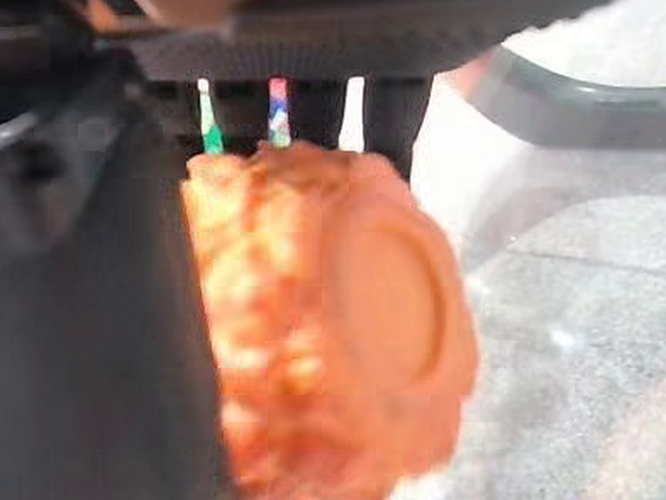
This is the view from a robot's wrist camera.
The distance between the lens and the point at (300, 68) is 0.08 m.
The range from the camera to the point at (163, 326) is 0.07 m.
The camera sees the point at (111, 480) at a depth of 0.07 m.
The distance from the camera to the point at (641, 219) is 0.60 m.
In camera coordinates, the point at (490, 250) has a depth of 0.74 m.
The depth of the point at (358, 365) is 0.10 m.
